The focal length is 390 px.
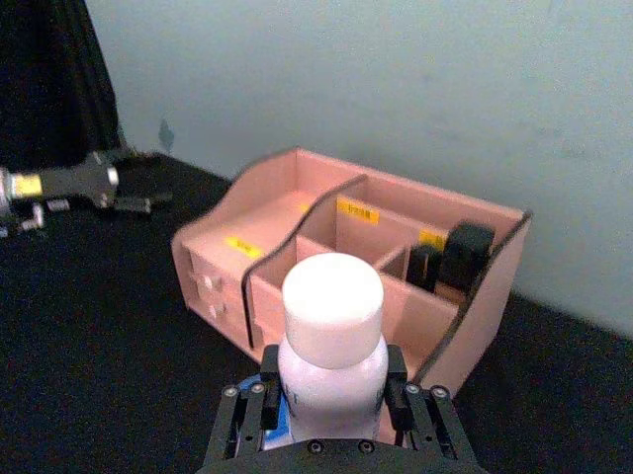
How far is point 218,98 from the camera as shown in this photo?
69.7 centimetres

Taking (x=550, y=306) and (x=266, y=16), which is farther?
(x=266, y=16)

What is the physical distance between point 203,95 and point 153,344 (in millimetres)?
501

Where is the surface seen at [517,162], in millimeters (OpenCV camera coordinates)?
(214, -78, 404)

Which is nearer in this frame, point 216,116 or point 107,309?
point 107,309

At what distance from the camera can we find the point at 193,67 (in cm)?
70.6

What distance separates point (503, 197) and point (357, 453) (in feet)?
1.30

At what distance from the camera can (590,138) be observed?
1.159 ft

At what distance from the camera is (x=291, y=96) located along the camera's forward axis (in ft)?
1.90

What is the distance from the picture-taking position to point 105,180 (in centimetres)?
41.3

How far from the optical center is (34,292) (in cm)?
46.0

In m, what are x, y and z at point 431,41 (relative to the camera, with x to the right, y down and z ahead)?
(0.127, -0.209, 0.413)

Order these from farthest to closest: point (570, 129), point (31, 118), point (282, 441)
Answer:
1. point (31, 118)
2. point (570, 129)
3. point (282, 441)

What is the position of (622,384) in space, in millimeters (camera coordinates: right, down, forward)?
(269, 128, 335)

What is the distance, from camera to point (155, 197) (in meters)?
0.42

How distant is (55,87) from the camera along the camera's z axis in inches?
34.77

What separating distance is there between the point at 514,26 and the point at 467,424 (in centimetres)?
35.5

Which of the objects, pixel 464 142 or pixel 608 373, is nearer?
pixel 608 373

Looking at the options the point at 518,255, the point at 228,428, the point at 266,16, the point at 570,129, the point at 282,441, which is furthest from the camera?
the point at 266,16

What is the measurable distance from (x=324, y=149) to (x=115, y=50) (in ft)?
2.06

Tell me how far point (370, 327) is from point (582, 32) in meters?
0.36

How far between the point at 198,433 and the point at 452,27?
446 mm

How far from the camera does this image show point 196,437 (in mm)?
304
